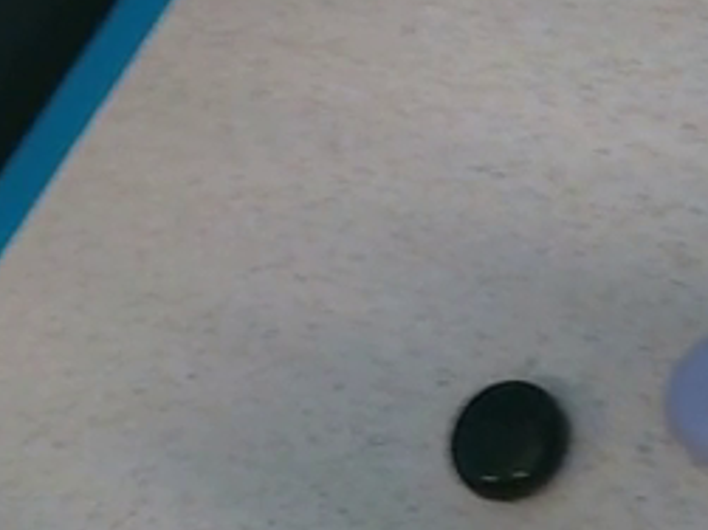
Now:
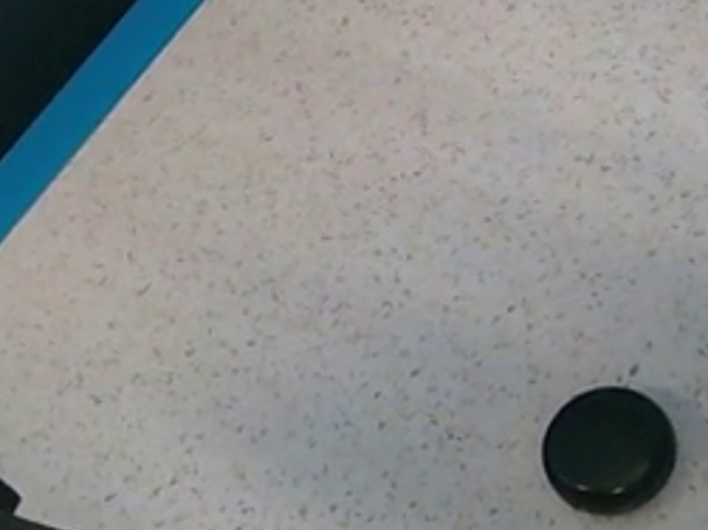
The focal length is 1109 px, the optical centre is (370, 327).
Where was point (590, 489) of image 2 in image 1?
[496, 478]
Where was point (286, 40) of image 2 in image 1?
[210, 86]
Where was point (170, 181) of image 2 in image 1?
[114, 232]
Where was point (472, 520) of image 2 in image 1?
[395, 519]
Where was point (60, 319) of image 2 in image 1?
[23, 374]
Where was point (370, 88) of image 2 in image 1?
[287, 123]
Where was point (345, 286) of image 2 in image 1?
[273, 313]
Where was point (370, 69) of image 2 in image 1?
[286, 104]
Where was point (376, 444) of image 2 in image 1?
[307, 458]
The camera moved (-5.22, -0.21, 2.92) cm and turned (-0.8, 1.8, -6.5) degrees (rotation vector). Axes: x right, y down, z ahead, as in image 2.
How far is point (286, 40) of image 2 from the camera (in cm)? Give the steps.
In image 1: (210, 86)
Lens distortion: small
With the camera's turn undone = (210, 86) rotated by (0.8, -1.8, 6.5) degrees = (203, 50)
Disparity in x = 203 - 286 = -83 px
Pixels from centre = 203 - 370 = -167 px
Depth = (focal length × move right - pixels from centre × move ahead) / disparity = (1109 × (-5.22) - (-167) × 2.92) / (-83) = (-5788.98 - (-487.64)) / (-83) = -5301.34 / (-83) = 63.9 cm
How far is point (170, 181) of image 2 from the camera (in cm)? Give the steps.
In image 1: (114, 232)
Lens distortion: small
With the camera's turn undone = (114, 232) rotated by (0.8, -1.8, 6.5) degrees = (90, 185)
Disparity in x = 90 - 170 = -80 px
Pixels from centre = 90 - 370 = -280 px
Depth = (focal length × move right - pixels from centre × move ahead) / disparity = (1109 × (-5.22) - (-280) × 2.92) / (-80) = (-5788.98 - (-817.6)) / (-80) = -4971.38 / (-80) = 62.1 cm
